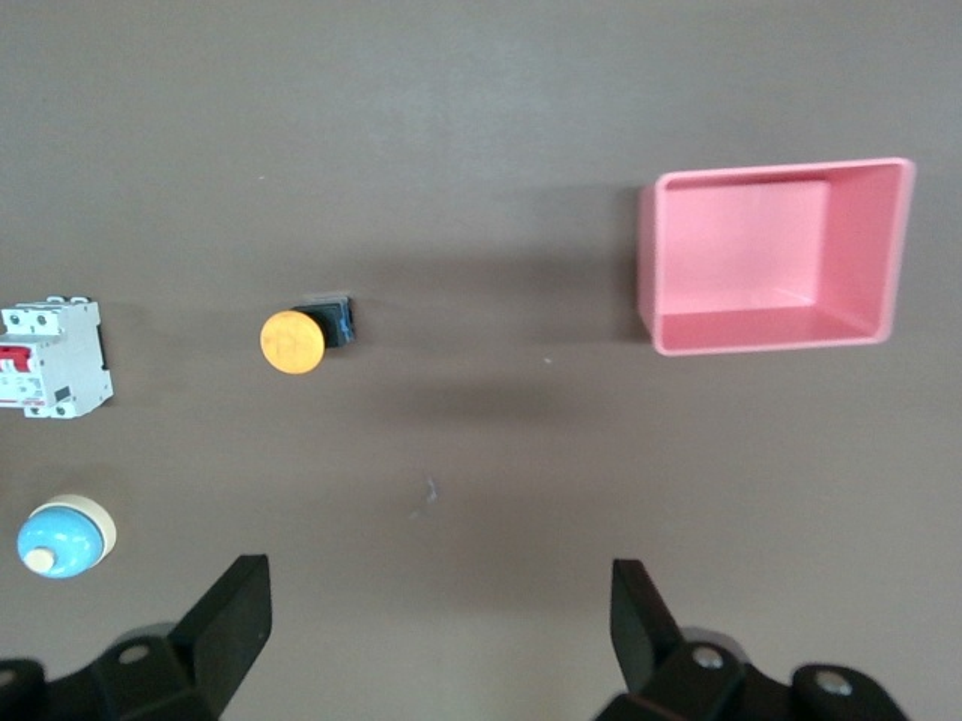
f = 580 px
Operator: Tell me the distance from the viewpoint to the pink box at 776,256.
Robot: 41.0 centimeters
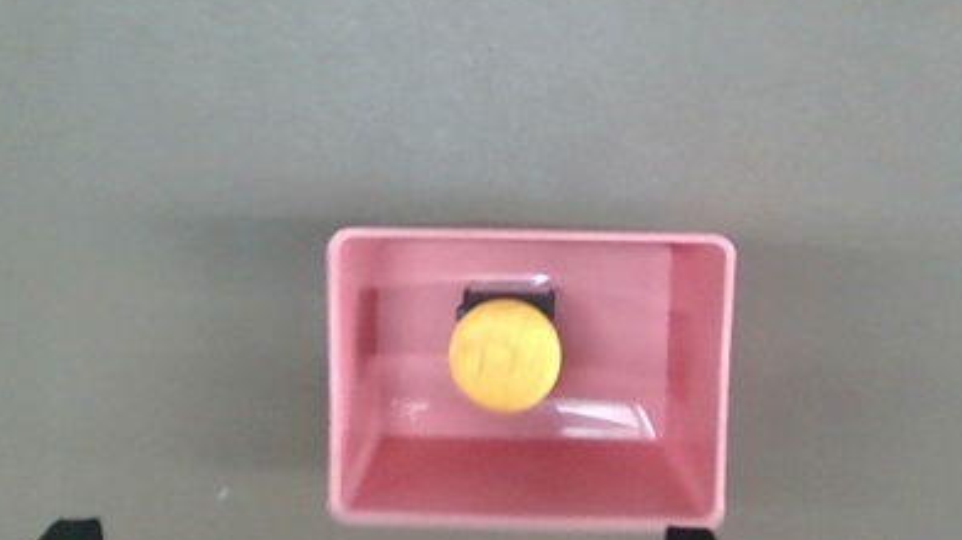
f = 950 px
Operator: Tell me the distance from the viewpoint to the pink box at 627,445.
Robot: 40.8 centimeters
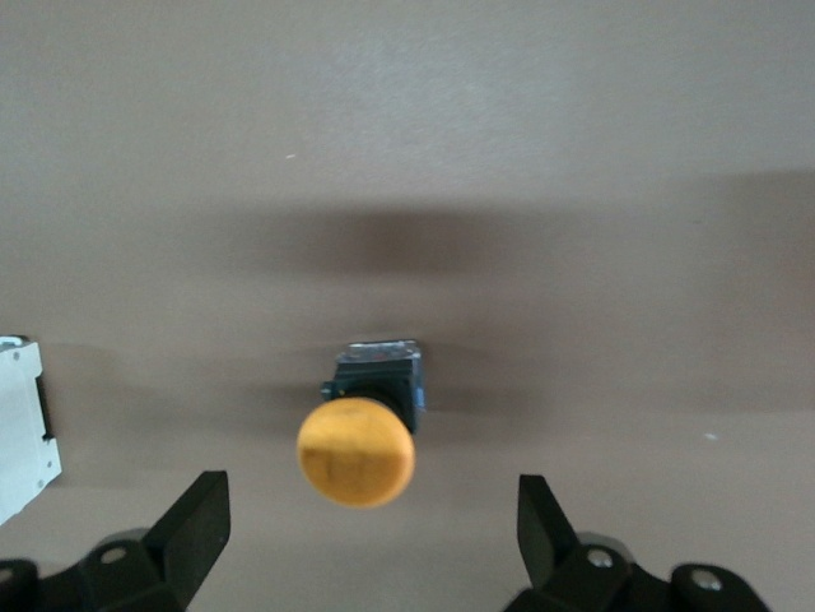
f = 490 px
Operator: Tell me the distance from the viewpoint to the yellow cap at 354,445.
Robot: 15.8 centimeters
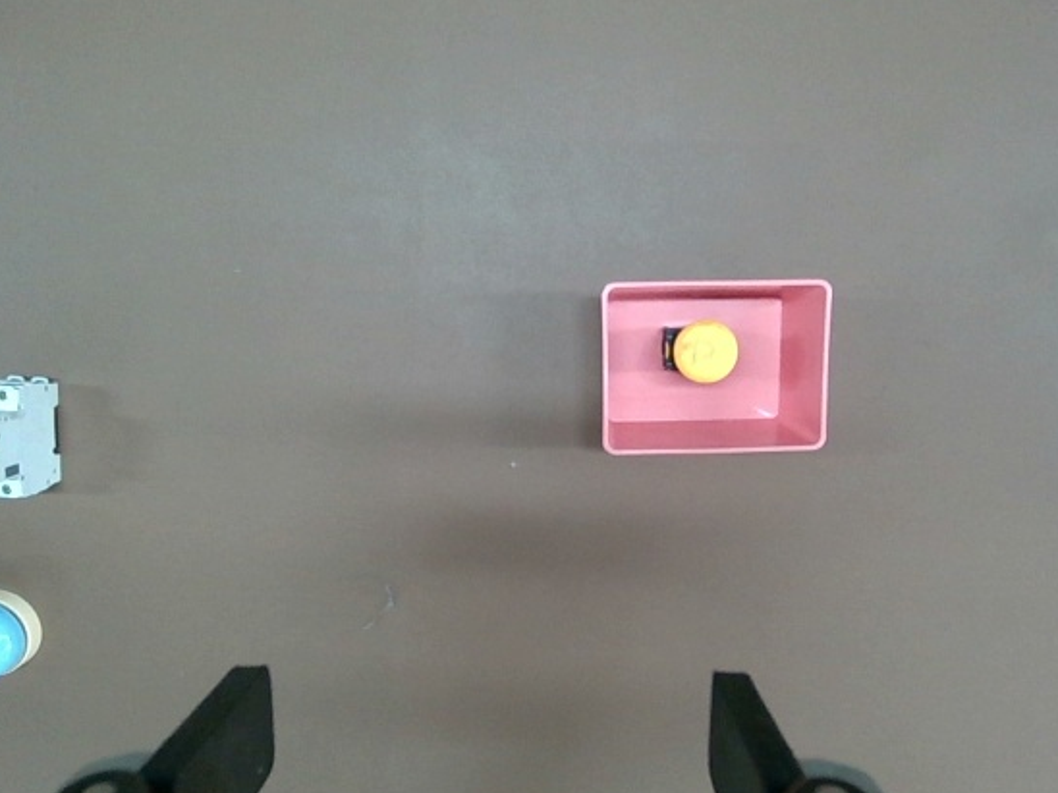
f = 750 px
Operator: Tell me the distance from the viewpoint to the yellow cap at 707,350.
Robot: 45.4 centimeters
